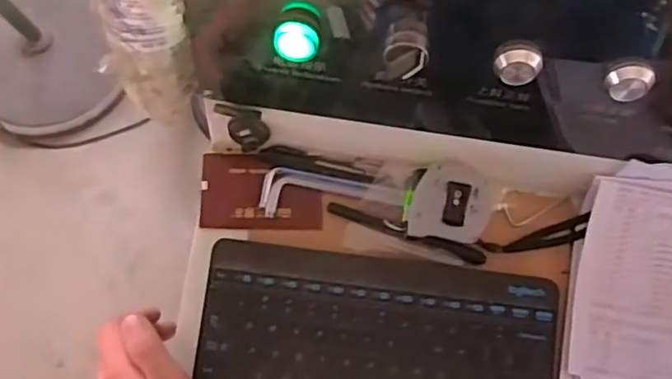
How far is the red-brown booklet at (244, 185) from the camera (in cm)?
53.1
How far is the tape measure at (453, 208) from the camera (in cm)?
50.2
